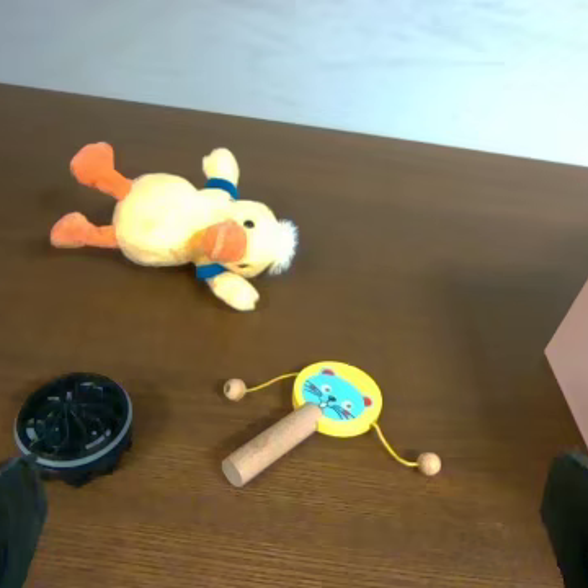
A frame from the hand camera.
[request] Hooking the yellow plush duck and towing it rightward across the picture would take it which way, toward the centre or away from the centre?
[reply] Toward the centre.
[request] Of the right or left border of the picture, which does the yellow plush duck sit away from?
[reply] Right.
